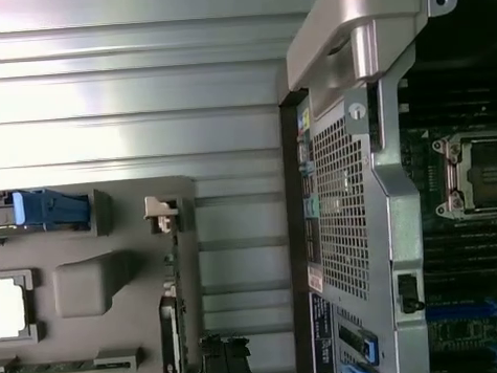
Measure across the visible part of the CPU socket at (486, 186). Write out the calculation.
Physical span ≈ 7.2 cm
Edge pixels: (483, 132), (488, 216)
Span in the image = sqrt((488 - 483)^2 + (216 - 132)^2) = 84 px
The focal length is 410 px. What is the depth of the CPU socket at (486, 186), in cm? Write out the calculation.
Distance = focal length * physical span / span in the image = 410 * 7.2 / 84 = 35.1 cm
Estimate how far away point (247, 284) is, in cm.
37.0
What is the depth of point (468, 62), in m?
0.340
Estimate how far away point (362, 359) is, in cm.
28.8
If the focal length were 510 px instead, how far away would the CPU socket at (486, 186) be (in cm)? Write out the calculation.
Distance = focal length * physical span / span in the image = 510 * 7.2 / 84 = 43.7 cm
